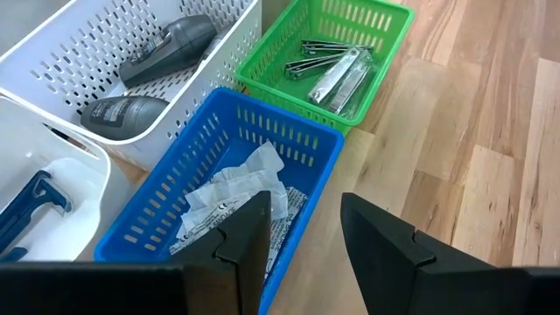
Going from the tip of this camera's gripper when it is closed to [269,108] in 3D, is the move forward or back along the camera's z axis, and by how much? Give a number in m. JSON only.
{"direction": "forward", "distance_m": 0.110}

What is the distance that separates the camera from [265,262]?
0.092m

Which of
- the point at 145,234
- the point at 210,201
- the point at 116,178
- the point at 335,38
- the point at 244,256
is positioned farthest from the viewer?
the point at 335,38

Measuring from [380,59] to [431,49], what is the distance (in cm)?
7.3

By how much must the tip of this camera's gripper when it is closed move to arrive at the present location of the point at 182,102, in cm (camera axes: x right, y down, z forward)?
(-8.0, -5.9, 8.8)

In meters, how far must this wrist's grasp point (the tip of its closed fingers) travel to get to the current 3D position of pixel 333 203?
0.141

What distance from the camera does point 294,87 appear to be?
0.297 m

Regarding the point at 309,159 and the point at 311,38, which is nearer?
the point at 309,159

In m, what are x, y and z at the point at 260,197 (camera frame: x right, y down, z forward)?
(-0.008, 0.013, 0.099)

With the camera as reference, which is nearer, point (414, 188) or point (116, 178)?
point (116, 178)

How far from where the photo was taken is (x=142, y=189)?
7.55 inches

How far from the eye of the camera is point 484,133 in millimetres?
272

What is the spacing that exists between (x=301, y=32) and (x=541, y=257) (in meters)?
0.298

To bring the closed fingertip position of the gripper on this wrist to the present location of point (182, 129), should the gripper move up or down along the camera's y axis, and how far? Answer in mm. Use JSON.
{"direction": "up", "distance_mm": 42}

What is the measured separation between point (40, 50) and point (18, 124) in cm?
6.4

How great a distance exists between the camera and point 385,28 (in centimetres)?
29.1

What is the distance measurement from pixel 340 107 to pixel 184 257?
23.9 centimetres

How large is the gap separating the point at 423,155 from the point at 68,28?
337 millimetres

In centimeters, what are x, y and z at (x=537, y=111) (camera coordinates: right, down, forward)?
(25.6, -4.9, 28.1)

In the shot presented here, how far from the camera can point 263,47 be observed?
0.841 ft

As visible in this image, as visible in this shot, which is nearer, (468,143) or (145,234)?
(145,234)

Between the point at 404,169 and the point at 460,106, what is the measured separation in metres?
0.100

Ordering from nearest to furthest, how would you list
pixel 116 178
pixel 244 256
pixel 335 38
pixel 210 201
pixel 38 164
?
pixel 244 256 < pixel 116 178 < pixel 210 201 < pixel 38 164 < pixel 335 38

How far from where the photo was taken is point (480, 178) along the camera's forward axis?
25.1 cm

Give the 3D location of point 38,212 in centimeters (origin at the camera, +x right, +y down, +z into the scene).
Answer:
(-20.3, 4.3, 23.4)

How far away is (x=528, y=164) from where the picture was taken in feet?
0.838

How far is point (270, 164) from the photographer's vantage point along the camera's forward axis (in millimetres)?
241
